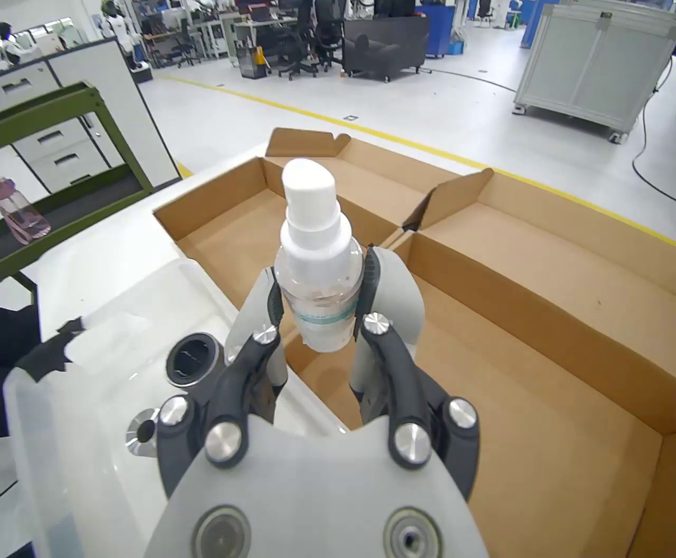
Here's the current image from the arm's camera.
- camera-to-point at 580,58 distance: 59.4 inches
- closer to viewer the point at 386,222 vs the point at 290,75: the point at 386,222
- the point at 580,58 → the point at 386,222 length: 97.2 inches
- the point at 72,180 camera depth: 55.9 inches
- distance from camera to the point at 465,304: 12.0 inches
